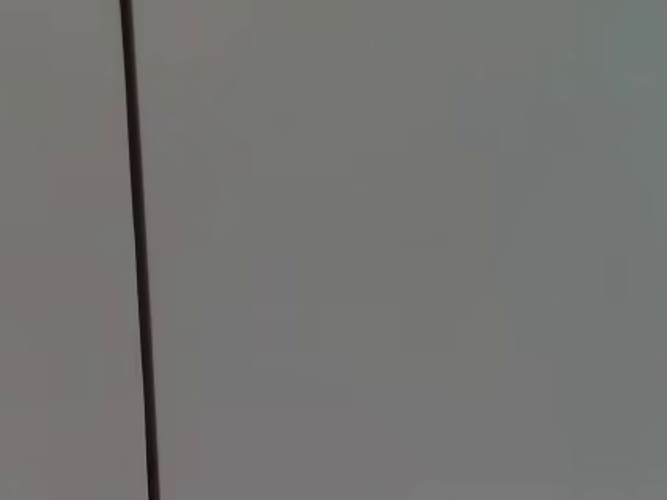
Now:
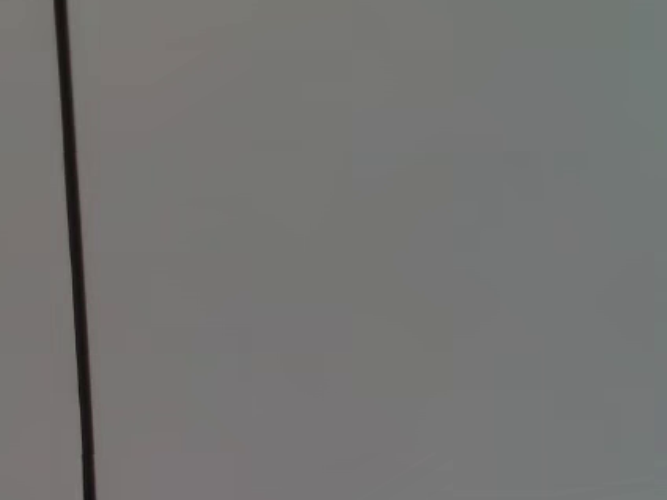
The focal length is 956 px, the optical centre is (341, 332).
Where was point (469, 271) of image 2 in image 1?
[513, 243]
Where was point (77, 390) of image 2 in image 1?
[139, 356]
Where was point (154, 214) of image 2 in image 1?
[213, 188]
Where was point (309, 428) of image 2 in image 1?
[358, 394]
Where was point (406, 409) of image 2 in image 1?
[452, 377]
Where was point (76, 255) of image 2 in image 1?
[138, 227]
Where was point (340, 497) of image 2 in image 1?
[388, 461]
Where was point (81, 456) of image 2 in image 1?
[142, 419]
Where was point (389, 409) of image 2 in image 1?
[435, 377]
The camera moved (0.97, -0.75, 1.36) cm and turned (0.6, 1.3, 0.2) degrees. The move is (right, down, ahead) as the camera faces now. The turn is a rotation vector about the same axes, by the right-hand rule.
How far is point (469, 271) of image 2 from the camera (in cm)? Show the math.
Same point in image 1: (513, 243)
Lens distortion: small
With the camera's turn undone = (513, 243) rotated by (-0.6, -1.3, -0.2) degrees = (490, 253)
Shift in x = 490 - 469 = 21 px
Pixels from centre = 490 - 341 = 149 px
Depth = (focal length · move right - pixels from centre · move ahead) / shift = (956 · 0.97 - 149 · 1.36) / 21 = (927.32 - 202.64) / 21 = 724.68 / 21 = 34.5 cm
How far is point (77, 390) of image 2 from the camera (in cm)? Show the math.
Same point in image 1: (139, 356)
Lens distortion: small
With the camera's turn undone = (139, 356) rotated by (-0.6, -1.3, -0.2) degrees = (116, 367)
Shift in x = 116 - 77 = 39 px
Pixels from centre = 116 - 341 = -225 px
Depth = (focal length · move right - pixels from centre · move ahead) / shift = (956 · 0.97 - (-225) · 1.36) / 39 = (927.32 - (-306)) / 39 = 1233.32 / 39 = 31.6 cm
